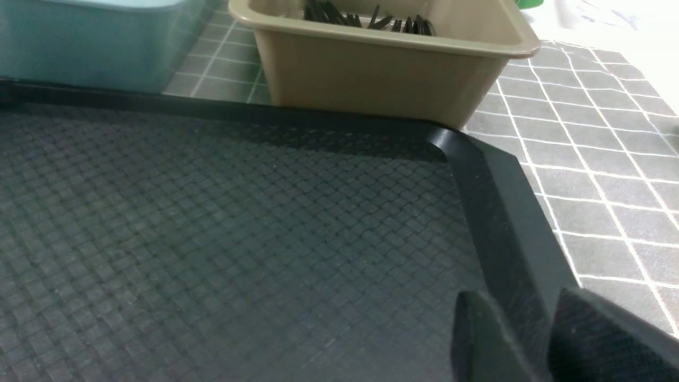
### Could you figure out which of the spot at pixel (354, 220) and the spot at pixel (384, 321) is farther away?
The spot at pixel (354, 220)

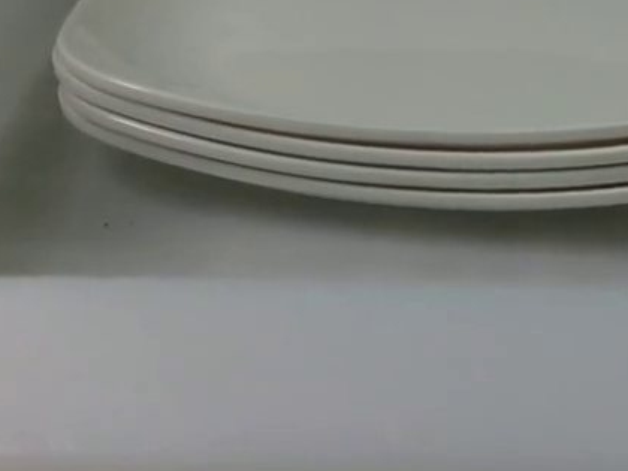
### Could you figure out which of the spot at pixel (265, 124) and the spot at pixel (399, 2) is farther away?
The spot at pixel (399, 2)

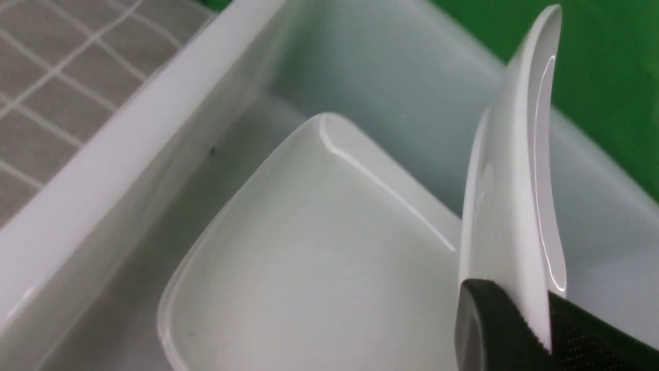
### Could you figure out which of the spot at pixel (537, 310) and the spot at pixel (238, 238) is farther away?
The spot at pixel (238, 238)

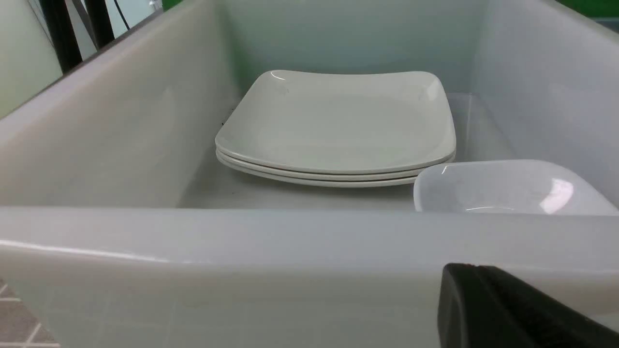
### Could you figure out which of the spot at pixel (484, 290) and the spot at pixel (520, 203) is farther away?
The spot at pixel (520, 203)

